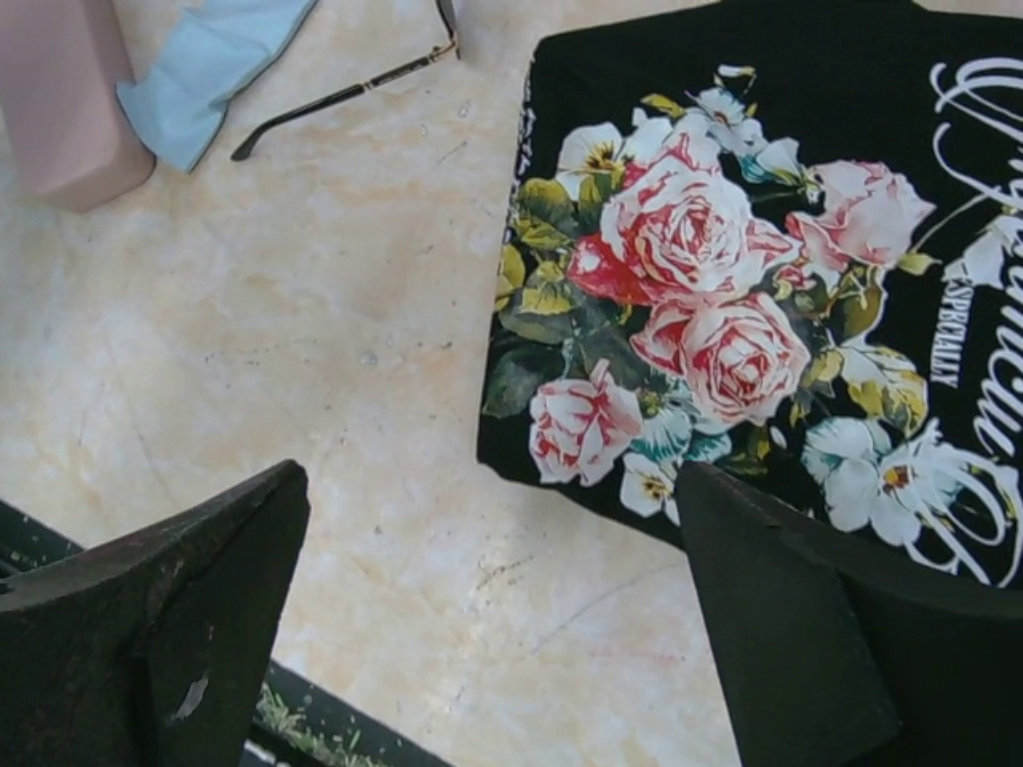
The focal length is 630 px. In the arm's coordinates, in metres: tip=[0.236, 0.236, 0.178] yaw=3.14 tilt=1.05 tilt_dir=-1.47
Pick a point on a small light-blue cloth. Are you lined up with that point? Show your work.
Small light-blue cloth: at (221, 43)
Where the gripper would land if lowered vertically: (554, 484)
Gap right in the image ≈ -0.193 m
Gap up in the image ≈ 0.255 m
Image right, in the arm's axes = (cos(yaw), sin(yaw)) = (cos(3.14), sin(3.14)) = (-1.000, 0.002)
Image up, in the arm's axes = (-sin(yaw), cos(yaw)) = (-0.002, -1.000)
Move = gap right * image right + gap up * image up = -0.193 * (-1.000, 0.002) + 0.255 * (-0.002, -1.000) = (0.192, -0.255) m
New position = tip + move = (0.236, 0.236) + (0.192, -0.255) = (0.428, -0.019) m
Length of the move = sqrt(0.192^2 + (-0.255)^2) = 0.319 m
Lined up (within 0.02 m)? 0.319 >= 0.02, so no
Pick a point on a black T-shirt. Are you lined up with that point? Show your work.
Black T-shirt: at (761, 275)
Where the gripper would land if lowered vertically: (554, 484)
Gap right in the image ≈ 0.093 m
Gap up in the image ≈ 0.091 m
Image right, in the arm's axes = (cos(yaw), sin(yaw)) = (cos(3.14), sin(3.14)) = (-1.000, 0.002)
Image up, in the arm's axes = (-sin(yaw), cos(yaw)) = (-0.002, -1.000)
Move = gap right * image right + gap up * image up = 0.093 * (-1.000, 0.002) + 0.091 * (-0.002, -1.000) = (-0.093, -0.091) m
New position = tip + move = (0.236, 0.236) + (-0.093, -0.091) = (0.143, 0.145) m
Length of the move = sqrt((-0.093)^2 + (-0.091)^2) = 0.130 m
Lined up (within 0.02 m)? 0.130 >= 0.02, so no
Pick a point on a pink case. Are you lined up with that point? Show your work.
Pink case: at (80, 155)
Where the gripper would land if lowered vertically: (554, 484)
Gap right in the image ≈ -0.263 m
Gap up in the image ≈ 0.182 m
Image right, in the arm's axes = (cos(yaw), sin(yaw)) = (cos(3.14), sin(3.14)) = (-1.000, 0.002)
Image up, in the arm's axes = (-sin(yaw), cos(yaw)) = (-0.002, -1.000)
Move = gap right * image right + gap up * image up = -0.263 * (-1.000, 0.002) + 0.182 * (-0.002, -1.000) = (0.263, -0.183) m
New position = tip + move = (0.236, 0.236) + (0.263, -0.183) = (0.499, 0.053) m
Length of the move = sqrt(0.263^2 + (-0.183)^2) = 0.320 m
Lined up (within 0.02 m)? 0.320 >= 0.02, so no
